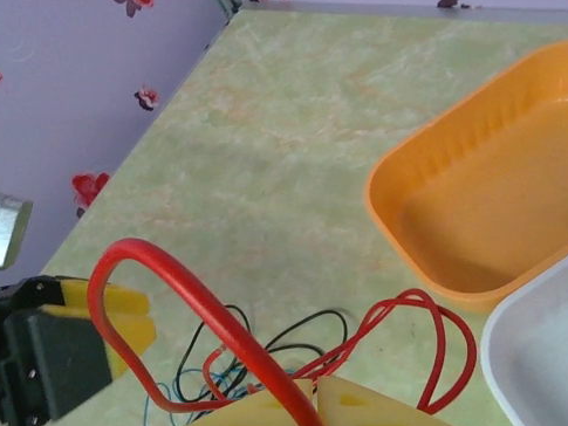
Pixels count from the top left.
For this image, determine the depth of the point at (218, 183). In centimeters, please. Just the number.
57.9

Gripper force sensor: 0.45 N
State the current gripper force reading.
0.45 N

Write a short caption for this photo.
Plastic containers and tangled wires on a table

Does the point at (531, 172) or the point at (29, 138) sit farther from the camera?
point at (29, 138)

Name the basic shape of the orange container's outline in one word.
Rectangular

Tell me by how much the point at (193, 115) is farther from the camera than the point at (527, 81). In centimeters, please. Just the number.
27.1

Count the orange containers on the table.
One orange container

